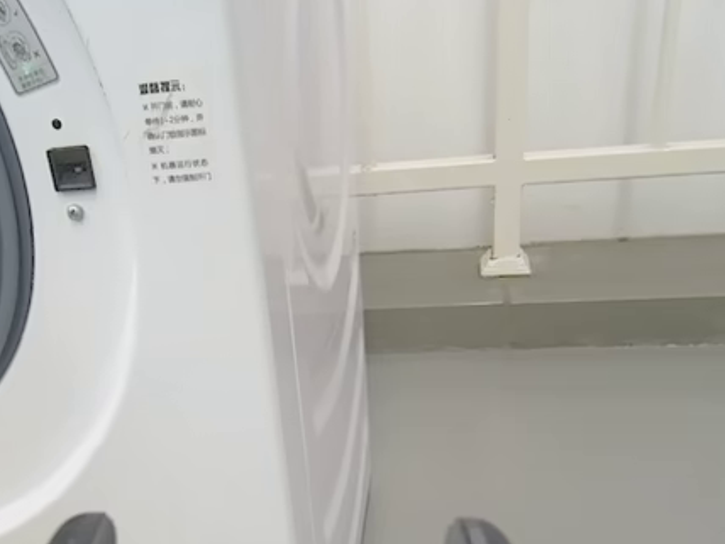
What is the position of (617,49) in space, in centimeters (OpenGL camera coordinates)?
(32.8, 28.0, -117.3)

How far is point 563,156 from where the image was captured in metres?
1.157

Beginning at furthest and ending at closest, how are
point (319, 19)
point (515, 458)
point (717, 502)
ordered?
point (515, 458) > point (717, 502) > point (319, 19)

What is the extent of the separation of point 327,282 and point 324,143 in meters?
0.095

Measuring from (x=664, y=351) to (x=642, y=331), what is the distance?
0.124 ft

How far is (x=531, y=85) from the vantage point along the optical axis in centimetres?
119.3

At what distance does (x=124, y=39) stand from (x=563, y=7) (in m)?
0.899

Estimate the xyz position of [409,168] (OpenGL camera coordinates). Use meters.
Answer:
(0.062, 0.132, -1.150)

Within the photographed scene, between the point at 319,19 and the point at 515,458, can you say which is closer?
the point at 319,19

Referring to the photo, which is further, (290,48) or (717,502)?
(717,502)

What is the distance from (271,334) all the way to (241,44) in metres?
0.136

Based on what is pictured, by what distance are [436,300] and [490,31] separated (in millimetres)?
351

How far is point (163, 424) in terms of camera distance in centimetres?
43.5

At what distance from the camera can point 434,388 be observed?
108.4 cm

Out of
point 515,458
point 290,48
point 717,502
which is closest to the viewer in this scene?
point 290,48

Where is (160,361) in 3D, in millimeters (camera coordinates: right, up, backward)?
(-104, -47, -422)

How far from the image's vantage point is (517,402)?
40.71 inches

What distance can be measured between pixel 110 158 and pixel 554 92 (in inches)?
35.27

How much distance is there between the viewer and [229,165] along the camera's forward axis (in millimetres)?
384

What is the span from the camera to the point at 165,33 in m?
0.366

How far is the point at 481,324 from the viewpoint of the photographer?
1149 mm

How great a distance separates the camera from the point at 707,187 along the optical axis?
128.4cm
